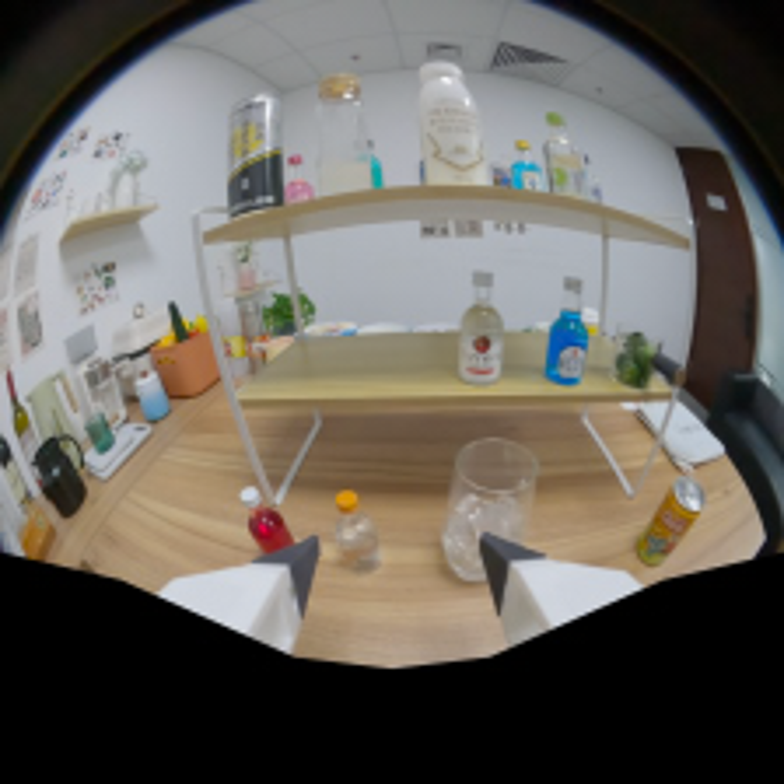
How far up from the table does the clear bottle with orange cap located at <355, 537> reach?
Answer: 9.7 cm
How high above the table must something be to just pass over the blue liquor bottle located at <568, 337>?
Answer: 24.7 cm
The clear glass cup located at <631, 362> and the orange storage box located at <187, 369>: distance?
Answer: 84.4 cm
